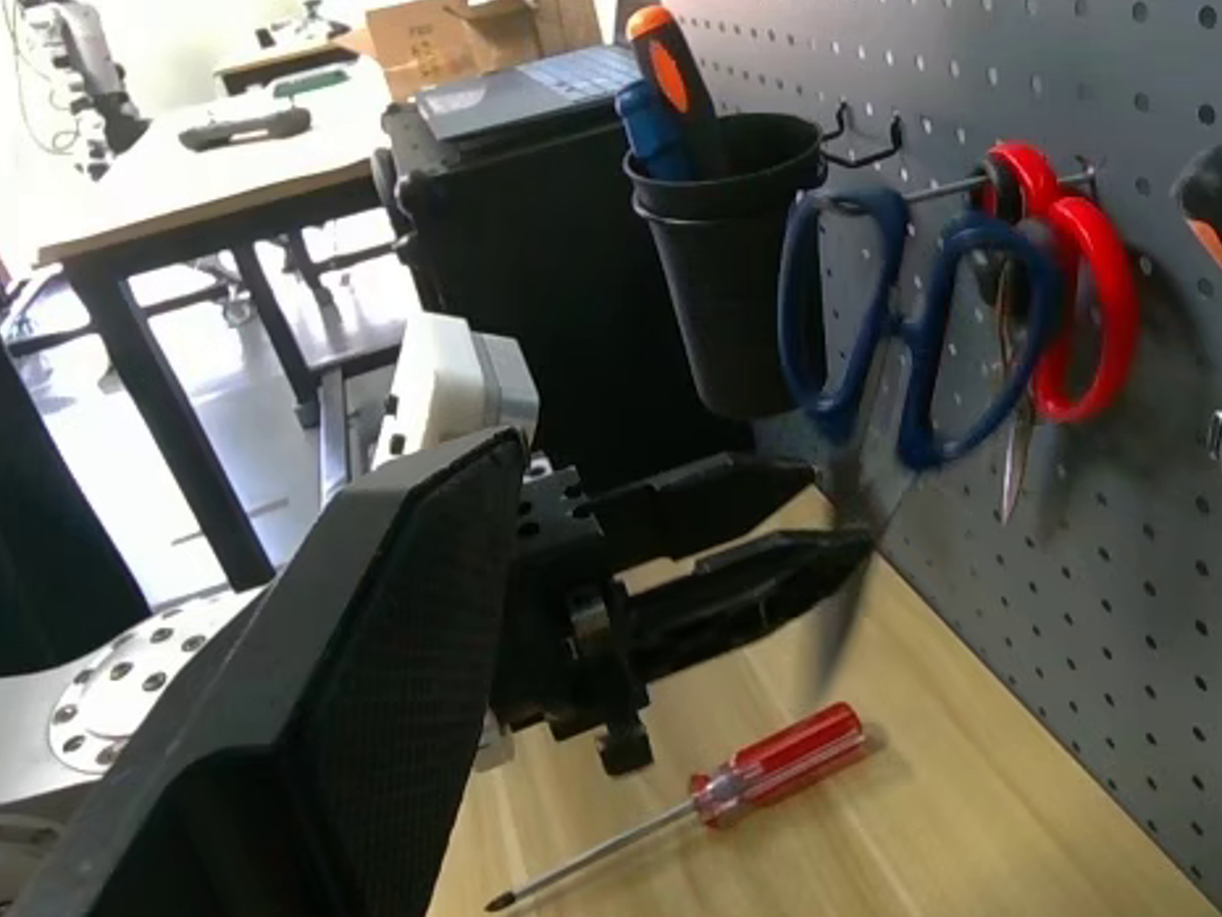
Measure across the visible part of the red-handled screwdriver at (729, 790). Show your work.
Real size ~ 17.8 cm
Edges: (488, 911), (861, 724)
Size in pixels = sqrt((861 - 488)**2 + (911 - 724)**2) = 417 px
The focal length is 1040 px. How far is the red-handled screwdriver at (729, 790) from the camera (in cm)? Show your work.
Distance from the camera = focal length * real size / size in pixels = 1040 * 17.8 / 417 = 44.4 cm
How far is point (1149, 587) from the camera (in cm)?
36.5
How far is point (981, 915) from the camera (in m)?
0.387
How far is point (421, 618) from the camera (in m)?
0.079
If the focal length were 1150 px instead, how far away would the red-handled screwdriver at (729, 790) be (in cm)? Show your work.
Distance from the camera = focal length * real size / size in pixels = 1150 * 17.8 / 417 = 49.1 cm
